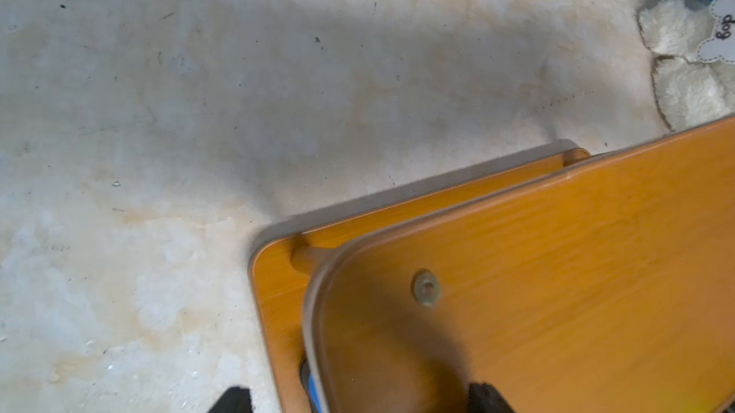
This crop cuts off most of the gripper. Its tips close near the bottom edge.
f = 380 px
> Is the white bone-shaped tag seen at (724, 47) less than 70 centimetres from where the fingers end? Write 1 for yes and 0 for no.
1
